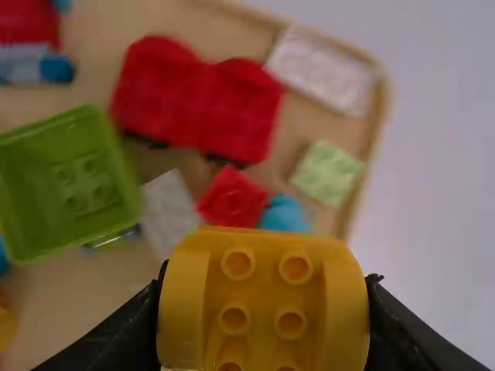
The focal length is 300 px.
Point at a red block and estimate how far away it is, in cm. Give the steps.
Location: (234, 201)
Edge pixels: (210, 187), (259, 220)
Size in the image = sqrt((259 - 210)^2 + (220 - 187)^2) = 59 px
True size ≈ 3.2 cm
Distance = focal length * true size / size in the image = 300 * 3.2 / 59 = 16.3 cm
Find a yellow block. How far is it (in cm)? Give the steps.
Location: (255, 301)
Edge pixels: (161, 299), (366, 299)
Size in the image = 366 - 161 = 205 px
True size ≈ 5.4 cm
Distance = focal length * true size / size in the image = 300 * 5.4 / 205 = 7.9 cm
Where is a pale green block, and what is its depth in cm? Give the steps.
Location: (327, 171)
Edge pixels: (303, 159), (351, 188)
Size in the image = sqrt((351 - 303)^2 + (188 - 159)^2) = 56 px
True size ≈ 3.4 cm
Distance = focal length * true size / size in the image = 300 * 3.4 / 56 = 18.2 cm
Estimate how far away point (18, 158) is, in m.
0.144
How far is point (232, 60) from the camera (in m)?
0.166
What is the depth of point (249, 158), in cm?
16.5
